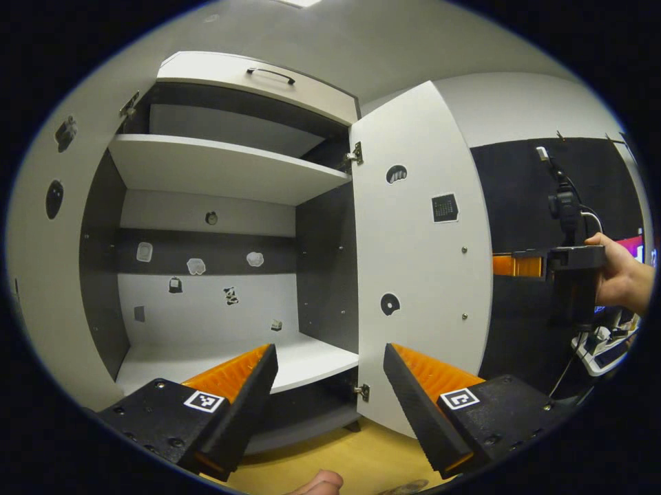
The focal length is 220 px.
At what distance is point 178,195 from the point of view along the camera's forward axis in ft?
1.425

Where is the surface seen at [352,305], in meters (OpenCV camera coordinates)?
(0.045, 0.133, 0.428)

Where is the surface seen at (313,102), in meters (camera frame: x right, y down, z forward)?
(-0.036, -0.365, 0.385)

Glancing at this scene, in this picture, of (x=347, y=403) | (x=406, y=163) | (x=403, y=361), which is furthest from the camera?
(x=347, y=403)

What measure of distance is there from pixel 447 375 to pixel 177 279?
20.80 inches

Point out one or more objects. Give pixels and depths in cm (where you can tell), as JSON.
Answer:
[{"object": "stand", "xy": [564, 205]}, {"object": "white cabinet", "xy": [212, 166], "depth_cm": 33.9}]

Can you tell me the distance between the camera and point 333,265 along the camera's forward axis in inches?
19.18

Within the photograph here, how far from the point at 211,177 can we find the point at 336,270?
353mm

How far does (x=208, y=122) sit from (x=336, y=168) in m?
0.346

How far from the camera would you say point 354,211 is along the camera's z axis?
444mm

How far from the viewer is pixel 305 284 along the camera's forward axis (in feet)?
1.895

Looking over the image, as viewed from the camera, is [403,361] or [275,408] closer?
[403,361]

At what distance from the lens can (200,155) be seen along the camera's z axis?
0.960 ft

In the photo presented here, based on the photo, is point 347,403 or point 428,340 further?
point 347,403

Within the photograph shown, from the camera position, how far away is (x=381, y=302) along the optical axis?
0.361m

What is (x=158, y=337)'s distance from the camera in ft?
1.171

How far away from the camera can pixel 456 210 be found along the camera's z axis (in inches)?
10.71

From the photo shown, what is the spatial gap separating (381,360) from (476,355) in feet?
0.581
